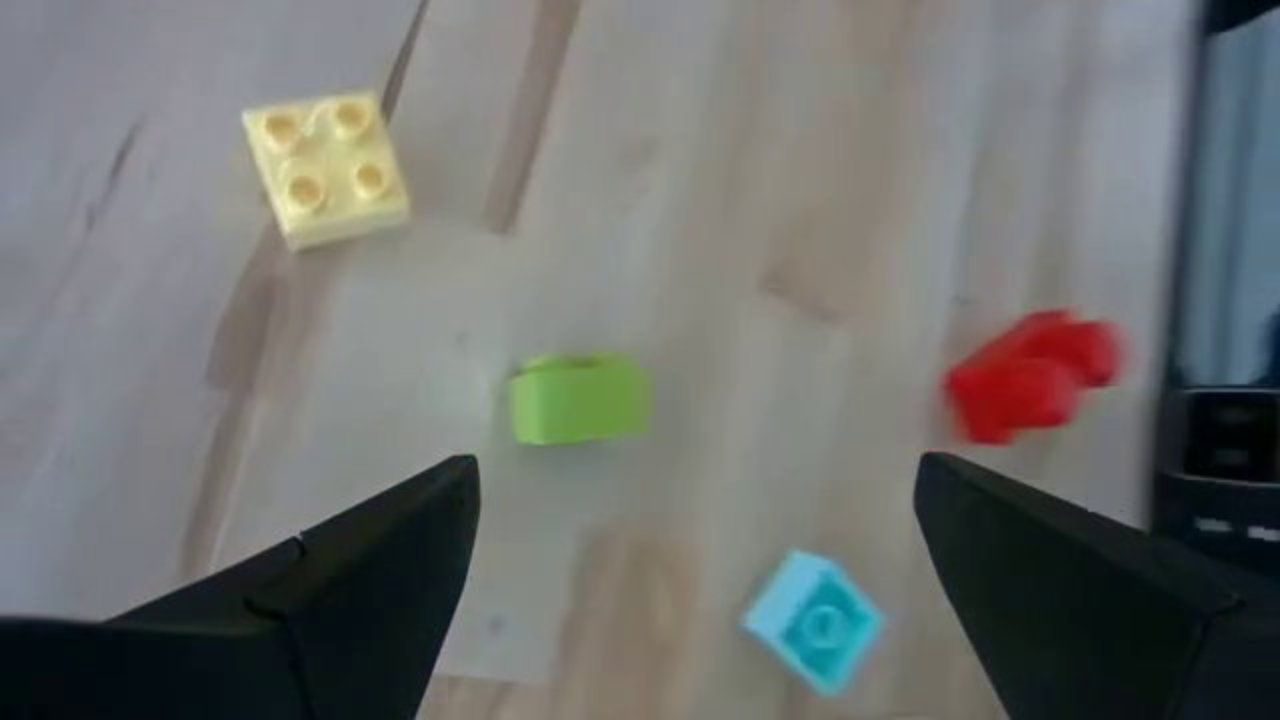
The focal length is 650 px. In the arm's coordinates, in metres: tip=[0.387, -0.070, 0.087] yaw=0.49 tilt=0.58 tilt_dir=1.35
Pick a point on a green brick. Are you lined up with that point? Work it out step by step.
Green brick: pixel (581, 397)
Where the gripper would land: (553, 452)
Offset right in the image ~ -0.002 m
Offset up in the image ~ 0.016 m
Image right, in the arm's axes = (cos(yaw), sin(yaw)) = (cos(0.49), sin(0.49)) = (0.882, 0.471)
Image up, in the arm's axes = (-sin(yaw), cos(yaw)) = (-0.471, 0.882)
Move = offset right * image right + offset up * image up = -0.002 * (0.882, 0.471) + 0.016 * (-0.471, 0.882) = (-0.009, 0.013) m
New position = tip + move = (0.387, -0.070) + (-0.009, 0.013) = (0.378, -0.057) m
Length of the move = sqrt((-0.009)**2 + 0.013**2) = 0.016 m
Lined up (within 0.02 m)? 0.016 < 0.02, so yes
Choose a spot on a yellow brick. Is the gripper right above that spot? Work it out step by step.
Yellow brick: pixel (329, 169)
Where the gripper would land: (553, 452)
Offset right in the image ~ -0.064 m
Offset up in the image ~ 0.073 m
Image right, in the arm's axes = (cos(yaw), sin(yaw)) = (cos(0.49), sin(0.49)) = (0.882, 0.471)
Image up, in the arm's axes = (-sin(yaw), cos(yaw)) = (-0.471, 0.882)
Move = offset right * image right + offset up * image up = -0.064 * (0.882, 0.471) + 0.073 * (-0.471, 0.882) = (-0.091, 0.034) m
New position = tip + move = (0.387, -0.070) + (-0.091, 0.034) = (0.296, -0.036) m
Length of the move = sqrt((-0.091)**2 + 0.034**2) = 0.097 m
Lined up (within 0.02 m)? 0.097 >= 0.02, so no
